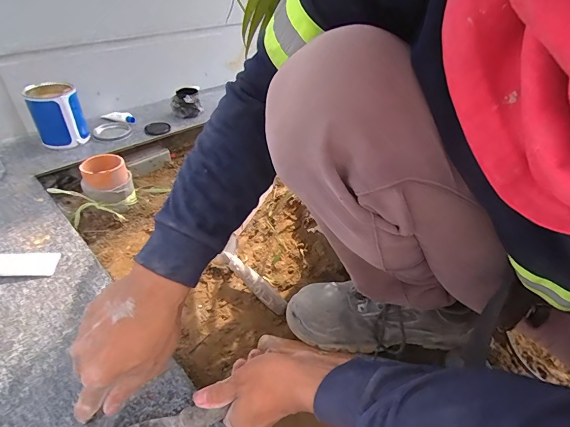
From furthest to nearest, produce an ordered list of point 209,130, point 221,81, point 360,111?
point 221,81
point 209,130
point 360,111

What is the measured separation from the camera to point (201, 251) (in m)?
0.313

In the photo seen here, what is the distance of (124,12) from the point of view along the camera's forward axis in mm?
835

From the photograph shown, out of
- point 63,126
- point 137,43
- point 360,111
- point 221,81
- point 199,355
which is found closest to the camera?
point 360,111

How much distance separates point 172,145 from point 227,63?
404mm

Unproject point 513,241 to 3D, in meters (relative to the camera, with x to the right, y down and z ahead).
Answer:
(0.156, 0.019, 0.235)

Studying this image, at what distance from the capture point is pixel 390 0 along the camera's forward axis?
0.212m

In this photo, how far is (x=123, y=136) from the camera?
872mm

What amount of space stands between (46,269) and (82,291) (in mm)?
82

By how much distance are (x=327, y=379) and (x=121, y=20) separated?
948mm

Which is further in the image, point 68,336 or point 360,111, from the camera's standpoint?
point 68,336

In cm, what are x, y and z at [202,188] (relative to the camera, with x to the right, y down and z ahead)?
(-7.5, -2.2, 31.2)

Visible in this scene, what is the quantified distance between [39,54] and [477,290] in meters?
1.022

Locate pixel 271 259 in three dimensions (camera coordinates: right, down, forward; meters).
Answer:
(-0.025, 0.090, 0.670)

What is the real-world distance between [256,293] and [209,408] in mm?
251

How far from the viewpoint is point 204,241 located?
31.2cm

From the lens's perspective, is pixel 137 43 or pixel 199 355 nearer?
pixel 199 355

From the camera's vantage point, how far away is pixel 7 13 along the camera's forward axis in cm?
66.3

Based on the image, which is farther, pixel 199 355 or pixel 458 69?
pixel 199 355

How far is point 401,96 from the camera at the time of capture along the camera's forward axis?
8.24 inches

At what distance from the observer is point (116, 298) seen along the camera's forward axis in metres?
0.305

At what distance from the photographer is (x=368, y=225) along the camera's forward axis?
266 mm

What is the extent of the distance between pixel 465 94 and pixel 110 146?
825 millimetres
